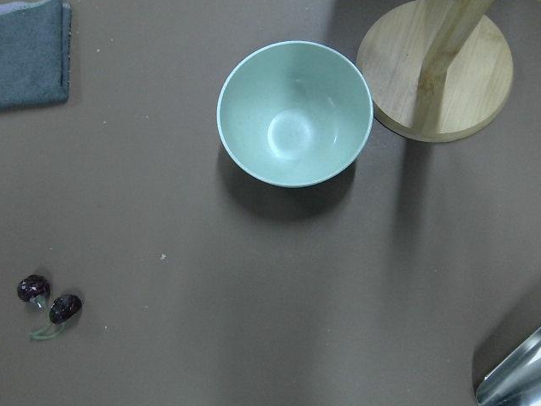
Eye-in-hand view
**How far is the spot at [101, 358] located from the spot at [475, 196]? Use cm.**
approx. 37.9 cm

**Taking depth into account, what's the distance between the spot at [45, 243] and the spot at [276, 57]? Use cm.**
approx. 28.9 cm

**Is it more than 80 cm from the camera to the spot at [101, 358]? Return a boolean.**
false

**Estimate depth: the spot at [45, 243]. Use cm.**
approx. 39.4 cm

**What's the length of the vector from the spot at [451, 57] to the spot at [123, 266]? Use cm.**
approx. 35.7 cm

